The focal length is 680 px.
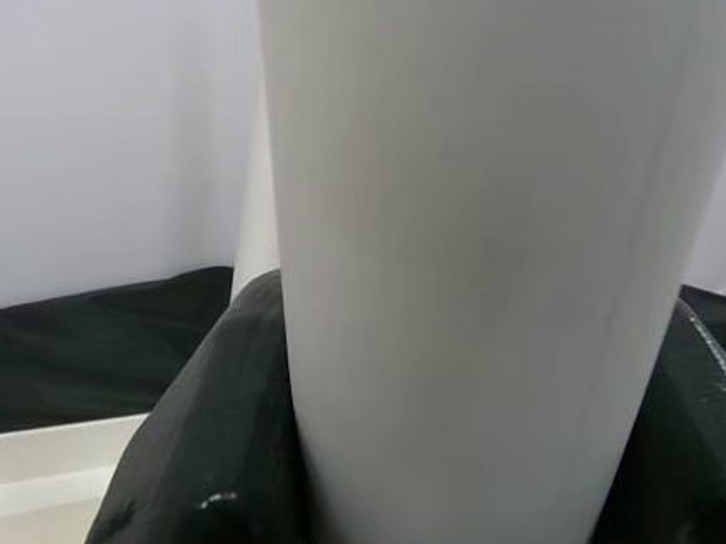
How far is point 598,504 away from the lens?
6.6 cm

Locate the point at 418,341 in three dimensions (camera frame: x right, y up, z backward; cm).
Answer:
(0.4, -0.5, -5.3)

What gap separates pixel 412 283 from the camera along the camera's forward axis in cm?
5.2

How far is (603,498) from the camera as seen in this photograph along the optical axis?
66mm

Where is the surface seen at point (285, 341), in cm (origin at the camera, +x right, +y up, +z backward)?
(-0.8, -0.7, -6.9)

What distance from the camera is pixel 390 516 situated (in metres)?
0.062

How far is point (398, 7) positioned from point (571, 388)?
0.032 metres

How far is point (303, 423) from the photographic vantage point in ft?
0.210

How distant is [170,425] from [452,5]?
4.2 cm

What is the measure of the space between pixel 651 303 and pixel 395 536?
0.100ft

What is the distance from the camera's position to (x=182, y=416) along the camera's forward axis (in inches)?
2.42

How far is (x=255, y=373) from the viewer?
0.065 m

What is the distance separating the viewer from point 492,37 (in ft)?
0.156

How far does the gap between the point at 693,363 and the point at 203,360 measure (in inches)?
1.84

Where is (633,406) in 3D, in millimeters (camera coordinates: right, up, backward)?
(24, -12, -60)

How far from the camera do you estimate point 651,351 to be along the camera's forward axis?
0.190 ft
